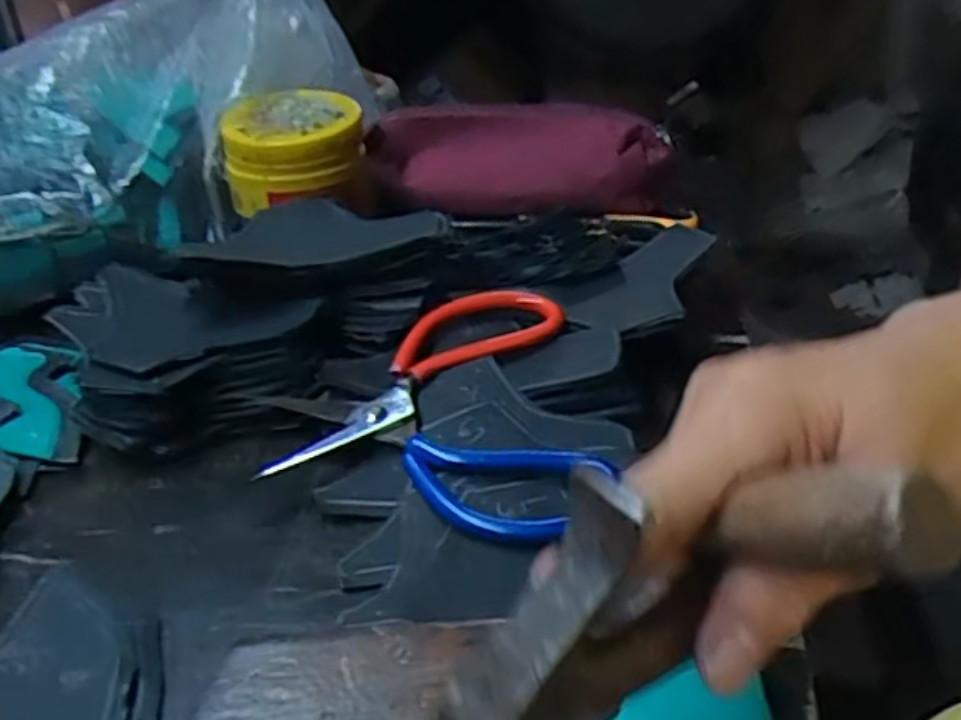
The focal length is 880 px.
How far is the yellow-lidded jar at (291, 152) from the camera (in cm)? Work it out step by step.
Opposite edges: (222, 152), (363, 152)
Real size parallel to the image plane ≈ 9.9 cm
Size in pixels = 363 − 222 = 141 px
Depth = focal length × real size ÷ size in pixels = 880 × 9.9 ÷ 141 = 61.8 cm
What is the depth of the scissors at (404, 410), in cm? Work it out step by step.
Opposite edges: (258, 473), (618, 473)
Real size parallel to the image plane ≈ 17.0 cm
Size in pixels = 618 − 258 = 360 px
Depth = focal length × real size ÷ size in pixels = 880 × 17.0 ÷ 360 = 41.6 cm
